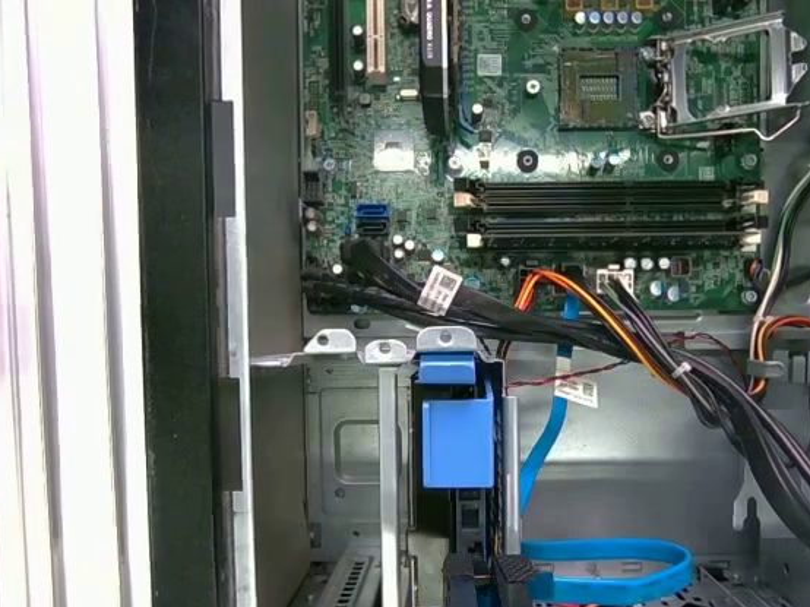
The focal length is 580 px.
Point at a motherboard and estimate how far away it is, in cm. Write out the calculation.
Location: (481, 139)
Edges: (303, 156), (761, 156)
Size in the image = 761 - 303 = 458 px
Real size ≈ 24.4 cm
Depth = focal length × real size / size in the image = 580 × 24.4 / 458 = 30.9 cm
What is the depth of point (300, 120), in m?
0.308
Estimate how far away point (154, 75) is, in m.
0.153
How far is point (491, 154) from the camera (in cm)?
31.0
